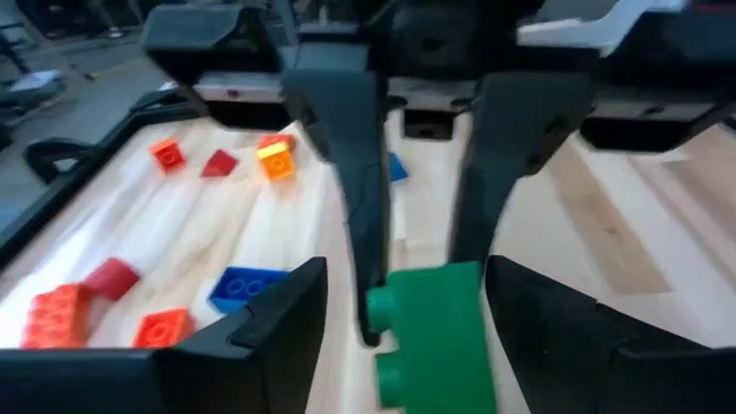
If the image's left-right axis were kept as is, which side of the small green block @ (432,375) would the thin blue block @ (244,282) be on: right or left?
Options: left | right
left
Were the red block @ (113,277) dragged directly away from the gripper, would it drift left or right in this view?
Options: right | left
left
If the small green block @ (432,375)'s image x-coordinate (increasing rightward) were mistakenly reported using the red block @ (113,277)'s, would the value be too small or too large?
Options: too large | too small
too small
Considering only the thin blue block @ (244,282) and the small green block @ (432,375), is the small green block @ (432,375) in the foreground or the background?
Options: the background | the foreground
the foreground
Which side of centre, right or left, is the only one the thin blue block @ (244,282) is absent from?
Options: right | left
right
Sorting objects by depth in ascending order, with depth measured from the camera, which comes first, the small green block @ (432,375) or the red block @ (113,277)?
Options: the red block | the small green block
the small green block
